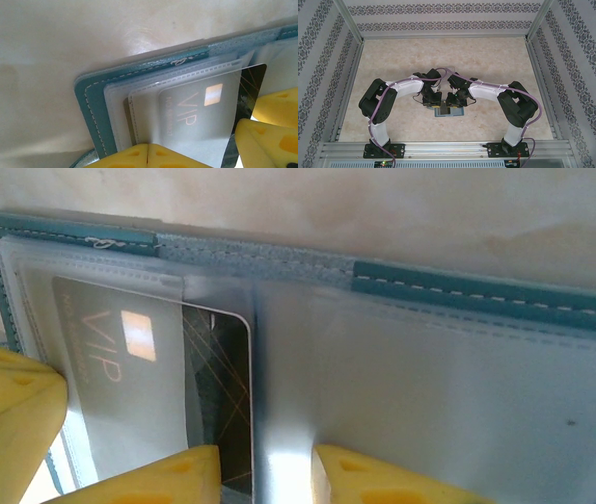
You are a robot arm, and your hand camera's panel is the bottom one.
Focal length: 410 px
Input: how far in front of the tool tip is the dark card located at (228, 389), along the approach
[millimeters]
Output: Something like 8 mm.
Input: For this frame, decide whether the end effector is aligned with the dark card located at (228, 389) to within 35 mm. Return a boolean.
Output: True
